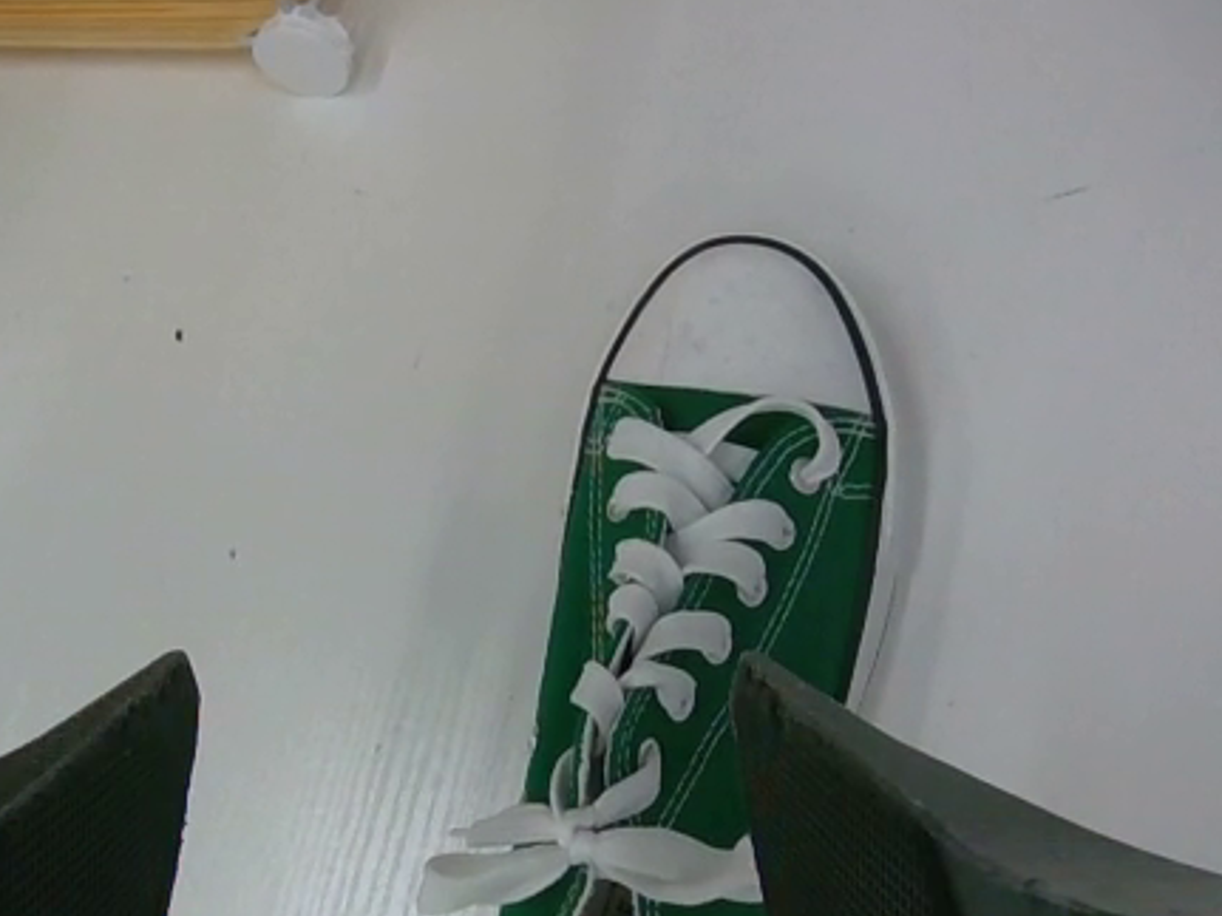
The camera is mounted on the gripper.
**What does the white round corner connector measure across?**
Maybe 38 millimetres.

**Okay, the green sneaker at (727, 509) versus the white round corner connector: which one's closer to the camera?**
The green sneaker is closer.

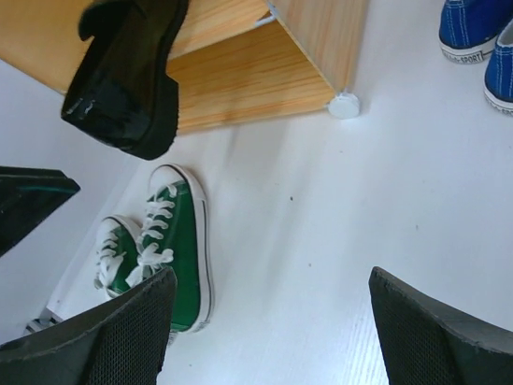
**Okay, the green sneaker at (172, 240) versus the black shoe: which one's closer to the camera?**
The black shoe is closer.

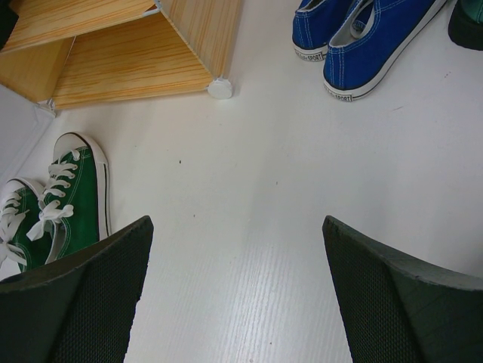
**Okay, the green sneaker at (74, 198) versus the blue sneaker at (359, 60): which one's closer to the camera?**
The blue sneaker is closer.

